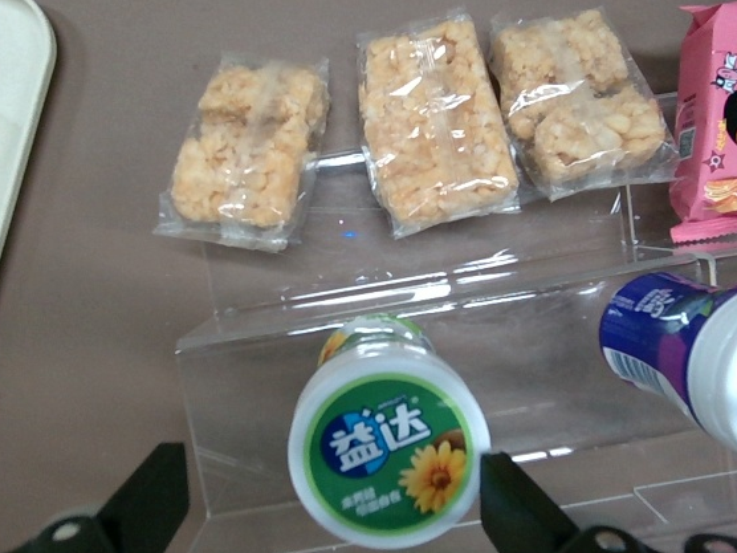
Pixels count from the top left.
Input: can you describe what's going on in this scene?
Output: a clear plastic stepped stand sits on a brownish-grey surface, with three clear-wrapped puffed snacks along the top and a pink packet beside them. lower down there are two containers with white lids, one with a green label on top and one with a blue and purple side. the dark jaws of a gripper reach in from the bottom, around the green-labelled one.
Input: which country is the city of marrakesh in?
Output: morocco
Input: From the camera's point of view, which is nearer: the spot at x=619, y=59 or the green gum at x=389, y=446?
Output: The green gum at x=389, y=446.
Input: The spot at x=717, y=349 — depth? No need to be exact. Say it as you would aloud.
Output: One hundred forty-three millimetres.
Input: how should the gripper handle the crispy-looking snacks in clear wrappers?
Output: gently, so they don't crumble
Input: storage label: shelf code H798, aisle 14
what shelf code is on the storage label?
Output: the shelf code is H798.
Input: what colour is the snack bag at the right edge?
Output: pink
